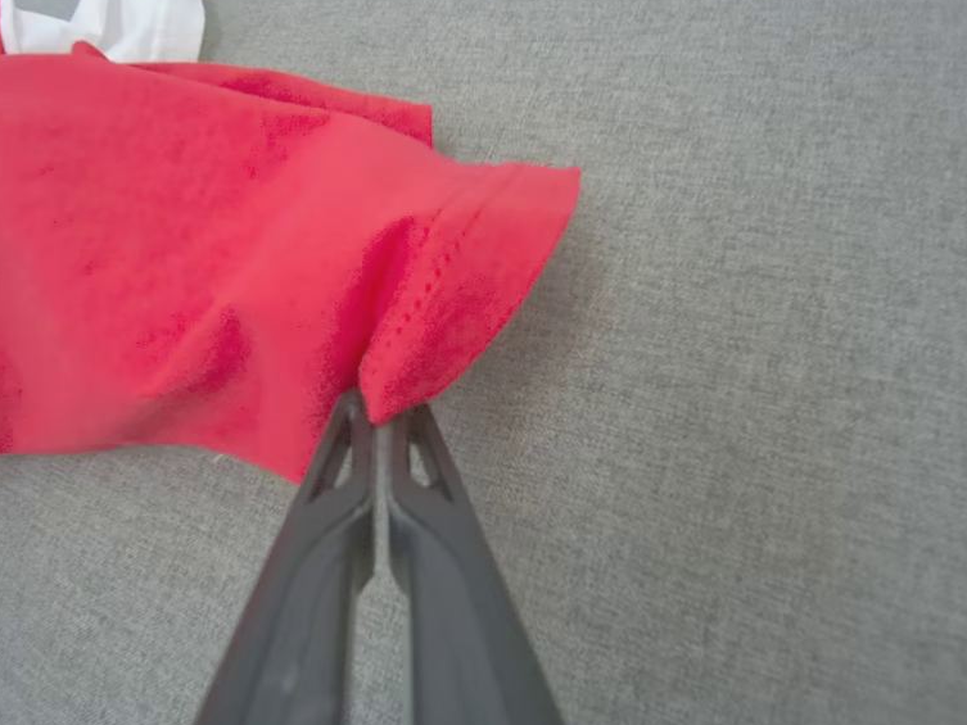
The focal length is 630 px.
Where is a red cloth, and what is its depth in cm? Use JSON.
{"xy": [103, 255], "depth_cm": 14.1}
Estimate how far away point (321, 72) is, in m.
0.210
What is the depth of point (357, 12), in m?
0.222
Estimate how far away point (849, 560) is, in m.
0.105
